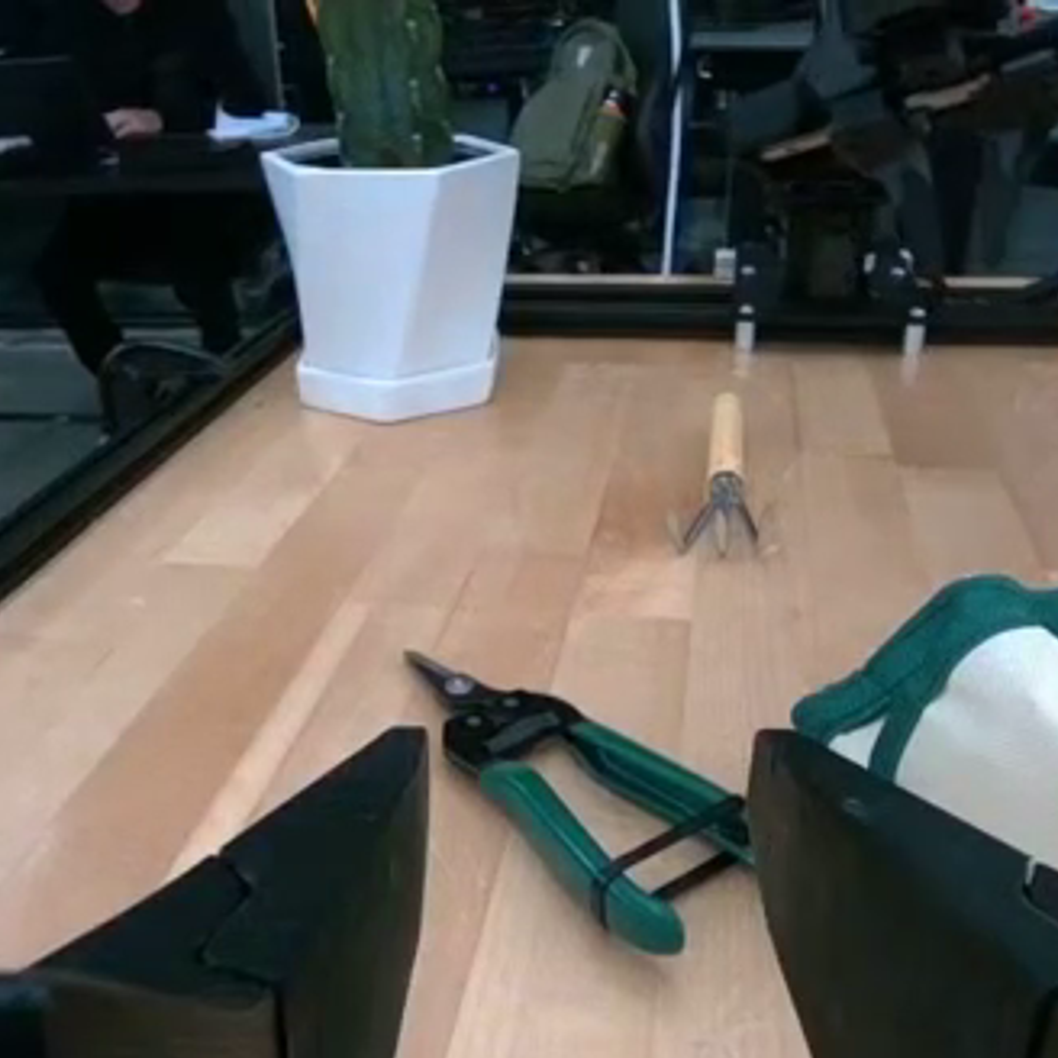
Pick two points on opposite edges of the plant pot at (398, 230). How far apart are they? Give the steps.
Physical size ≈ 13.6 cm
Edges: (390, 172), (401, 417)
Apparent size = √((401 - 390)² + (417 - 172)²) = 245 px
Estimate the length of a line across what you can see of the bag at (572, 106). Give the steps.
Physical size ≈ 26.4 cm
Edges: (530, 97), (624, 118)
Apparent size = √((624 - 530)² + (118 - 97)²) = 96 px
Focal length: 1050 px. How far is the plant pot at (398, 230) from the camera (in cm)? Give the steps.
Depth = focal length · physical size / apparent size = 1050 · 13.6 / 245 = 58.3 cm
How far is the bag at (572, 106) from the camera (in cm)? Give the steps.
Depth = focal length · physical size / apparent size = 1050 · 26.4 / 96 = 288.8 cm
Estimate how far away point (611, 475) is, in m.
0.539
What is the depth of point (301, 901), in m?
0.067
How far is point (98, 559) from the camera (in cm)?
48.3
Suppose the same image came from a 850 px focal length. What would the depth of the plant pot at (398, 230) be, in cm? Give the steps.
Depth = focal length · physical size / apparent size = 850 · 13.6 / 245 = 47.2 cm
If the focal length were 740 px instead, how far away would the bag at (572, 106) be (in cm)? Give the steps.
Depth = focal length · physical size / apparent size = 740 · 26.4 / 96 = 203.5 cm
